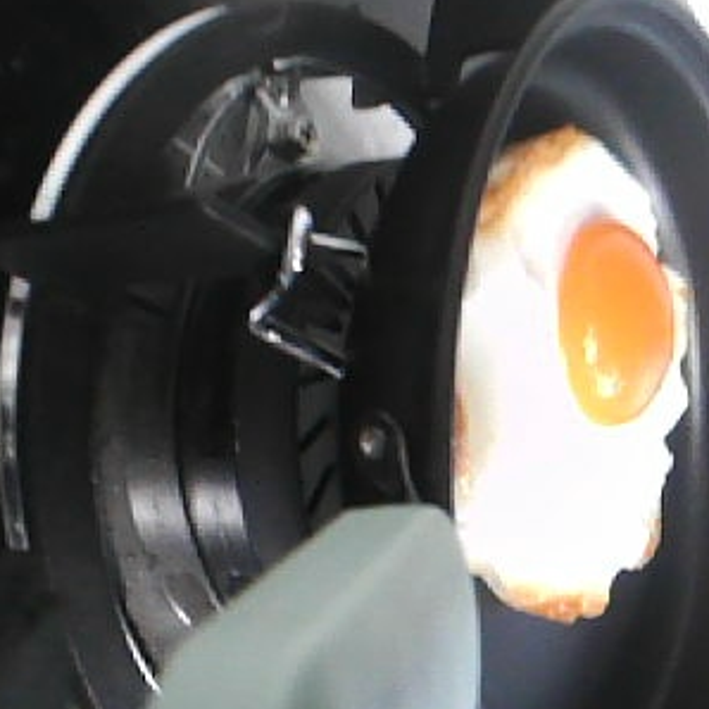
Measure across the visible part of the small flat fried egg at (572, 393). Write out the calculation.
Real size ≈ 9.7 cm
Edge pixels: (566, 622), (579, 129)
Size in the image = √((579 - 566)² + (622 - 129)²) = 493 px
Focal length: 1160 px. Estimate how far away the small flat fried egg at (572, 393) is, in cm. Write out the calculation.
Depth = focal length · real size / size in the image = 1160 · 9.7 / 493 = 22.8 cm
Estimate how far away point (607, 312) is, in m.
0.228
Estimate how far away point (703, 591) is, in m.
0.281
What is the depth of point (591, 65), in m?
0.234
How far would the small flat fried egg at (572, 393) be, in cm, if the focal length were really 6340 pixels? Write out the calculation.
Depth = focal length · real size / size in the image = 6340 · 9.7 / 493 = 124.7 cm
